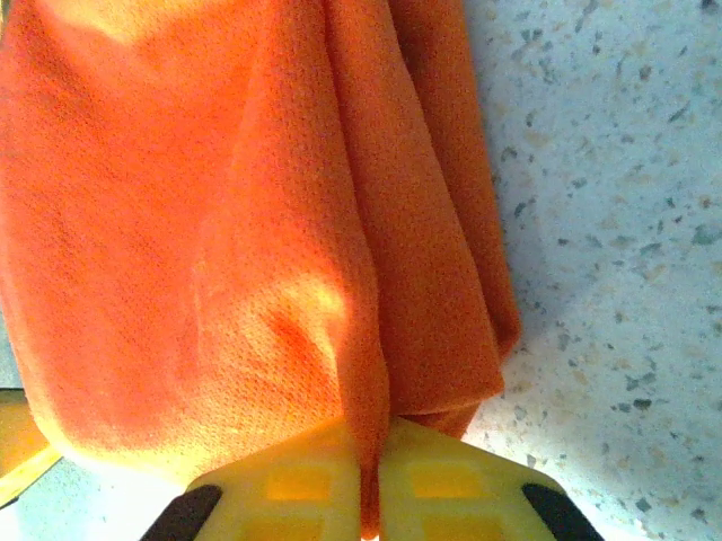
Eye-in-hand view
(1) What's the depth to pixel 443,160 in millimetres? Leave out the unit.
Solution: 100
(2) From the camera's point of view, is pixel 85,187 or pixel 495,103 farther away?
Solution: pixel 85,187
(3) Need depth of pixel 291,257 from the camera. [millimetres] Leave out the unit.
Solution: 82
